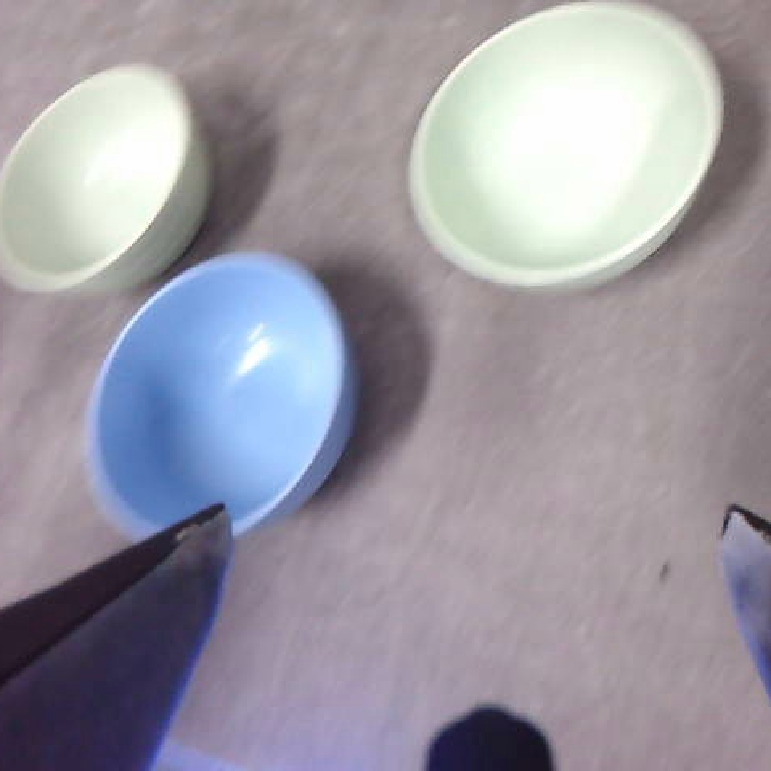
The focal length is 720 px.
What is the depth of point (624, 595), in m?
0.308
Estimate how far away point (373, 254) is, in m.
0.402
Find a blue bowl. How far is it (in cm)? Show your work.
Position in the image: (224, 394)
Edge pixels: (90, 399), (355, 391)
Size in pixels = √((355 − 90)² + (399 − 391)²) = 265 px
True size ≈ 13.7 cm
Distance from the camera = focal length × true size / size in pixels = 720 × 13.7 / 265 = 37.2 cm
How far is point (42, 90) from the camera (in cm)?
53.8
